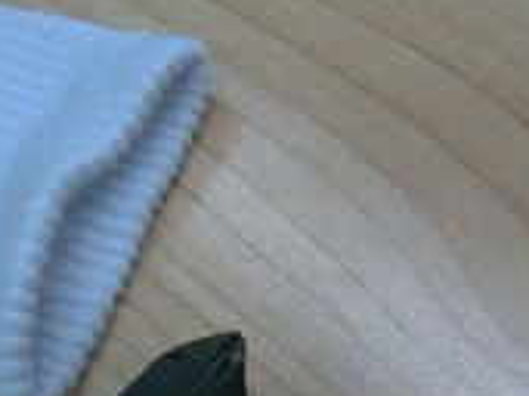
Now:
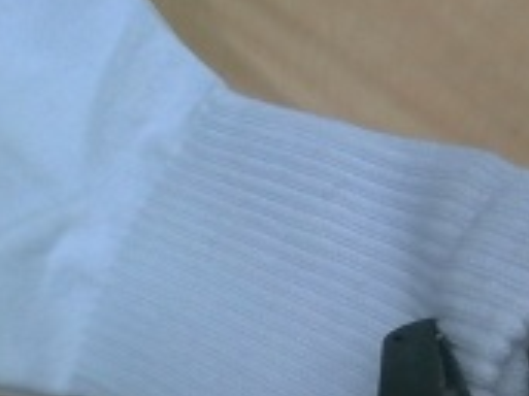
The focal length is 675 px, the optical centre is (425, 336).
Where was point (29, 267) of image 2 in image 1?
out of view
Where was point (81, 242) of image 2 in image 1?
out of view
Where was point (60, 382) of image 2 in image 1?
out of view
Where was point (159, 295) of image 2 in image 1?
out of view
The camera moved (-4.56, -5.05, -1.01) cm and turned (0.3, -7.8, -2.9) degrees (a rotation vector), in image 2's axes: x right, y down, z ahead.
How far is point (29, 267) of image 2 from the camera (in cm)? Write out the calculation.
Match in image 1: out of view, so can't triangulate
Depth ~ 15.3 cm
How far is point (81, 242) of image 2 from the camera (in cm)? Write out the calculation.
Match in image 1: out of view, so can't triangulate
Depth ~ 15.3 cm
